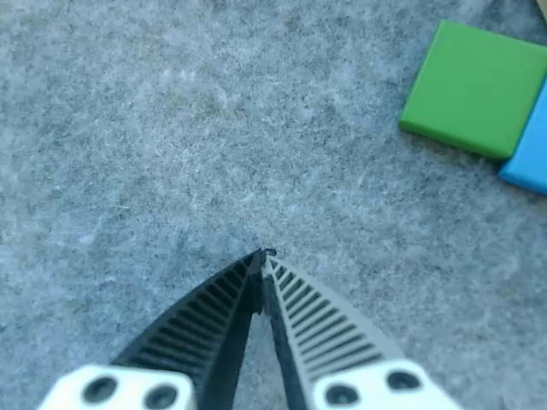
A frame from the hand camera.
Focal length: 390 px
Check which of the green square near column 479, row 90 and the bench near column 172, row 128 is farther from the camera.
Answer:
The bench lies farther out.
